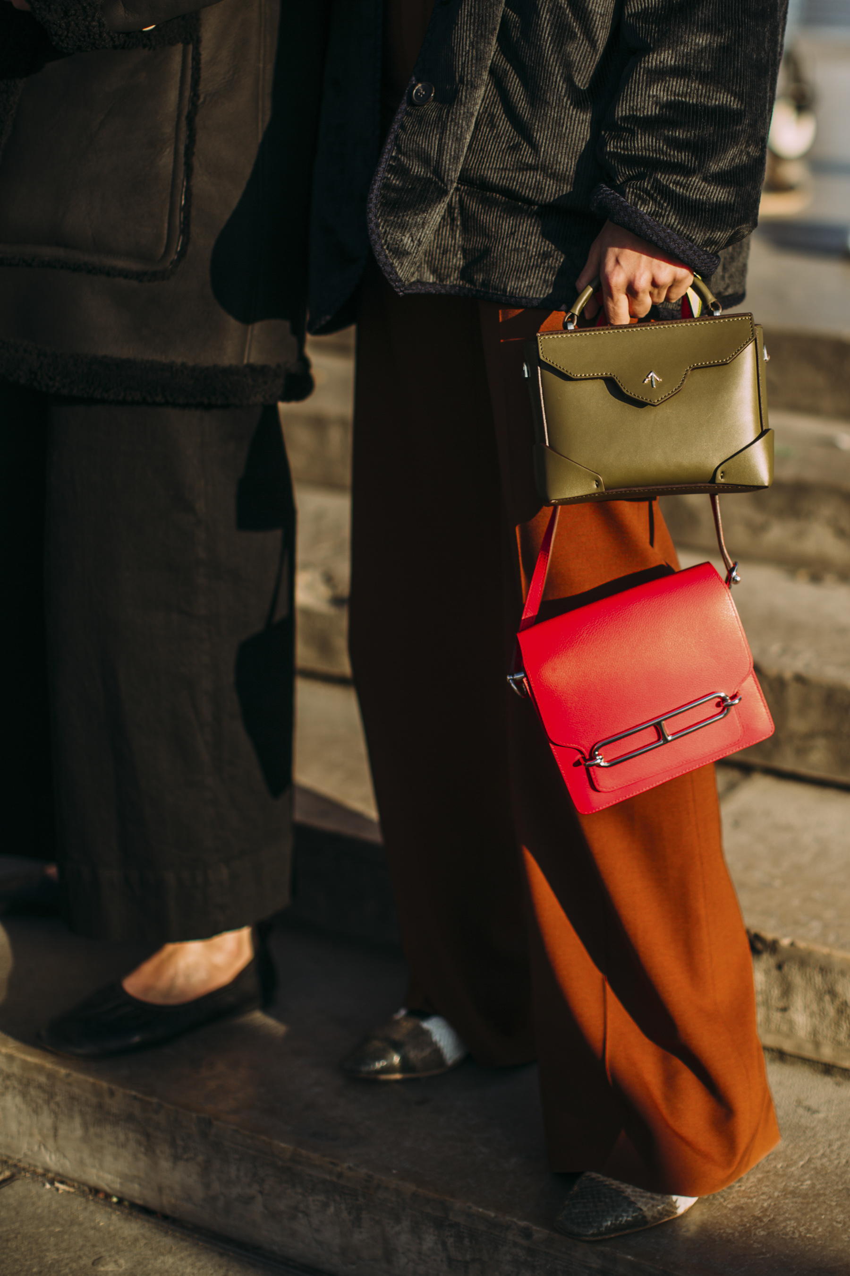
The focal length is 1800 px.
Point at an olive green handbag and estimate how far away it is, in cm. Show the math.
Position in the image: (650, 407)
Edges: (535, 415), (765, 400)
Span in the image = √((765 - 535)² + (415 - 400)²) = 230 px
True span ≈ 18.7 cm
Distance from the camera = focal length · true span / span in the image = 1800 · 18.7 / 230 = 146.3 cm
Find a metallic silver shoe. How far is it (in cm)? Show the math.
Position in the image: (615, 1209)
Edges: (558, 1215), (697, 1198)
Span in the image = √((697 - 558)² + (1215 - 1198)²) = 140 px
True span ≈ 12.3 cm
Distance from the camera = focal length · true span / span in the image = 1800 · 12.3 / 140 = 158.1 cm
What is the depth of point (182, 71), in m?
1.628
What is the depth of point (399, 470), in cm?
171.1
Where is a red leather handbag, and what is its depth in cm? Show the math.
Position in the image: (641, 682)
Edges: (537, 710), (748, 648)
Span in the image = √((748 - 537)² + (710 - 648)²) = 220 px
True span ≈ 18.4 cm
Distance from the camera = focal length · true span / span in the image = 1800 · 18.4 / 220 = 150.5 cm
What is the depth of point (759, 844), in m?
2.041
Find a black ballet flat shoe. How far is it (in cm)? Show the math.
Position in the image: (148, 1020)
Edges: (41, 1043), (273, 984)
Span in the image = √((273 - 41)² + (1043 - 984)²) = 239 px
True span ≈ 24.9 cm
Distance from the camera = focal length · true span / span in the image = 1800 · 24.9 / 239 = 187.5 cm
